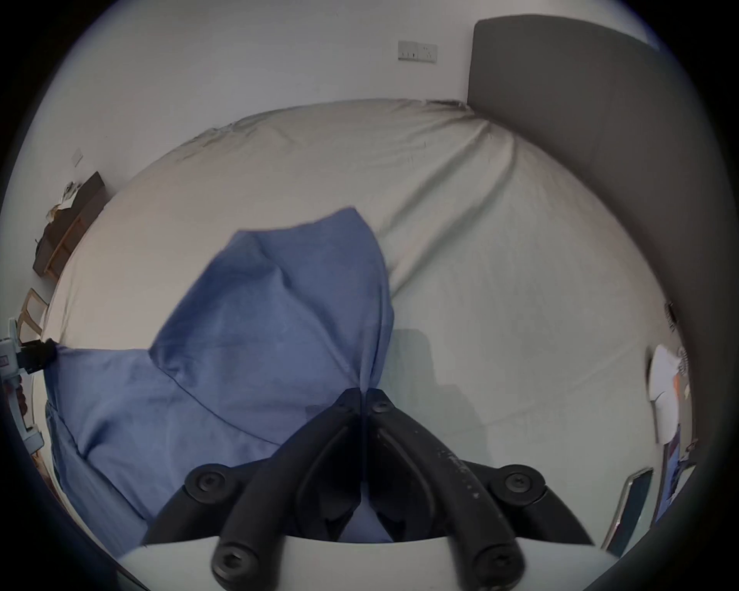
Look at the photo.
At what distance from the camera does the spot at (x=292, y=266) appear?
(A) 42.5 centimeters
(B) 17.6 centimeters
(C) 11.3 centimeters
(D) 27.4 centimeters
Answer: (B)
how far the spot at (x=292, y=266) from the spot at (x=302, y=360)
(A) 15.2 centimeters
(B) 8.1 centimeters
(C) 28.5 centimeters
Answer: (B)
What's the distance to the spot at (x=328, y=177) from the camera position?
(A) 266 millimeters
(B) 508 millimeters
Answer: (A)
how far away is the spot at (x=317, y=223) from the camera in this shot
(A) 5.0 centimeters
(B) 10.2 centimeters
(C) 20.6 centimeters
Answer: (C)
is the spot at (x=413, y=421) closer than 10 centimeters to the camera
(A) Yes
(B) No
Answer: (A)
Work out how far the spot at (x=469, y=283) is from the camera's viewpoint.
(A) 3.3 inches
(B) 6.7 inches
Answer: (B)
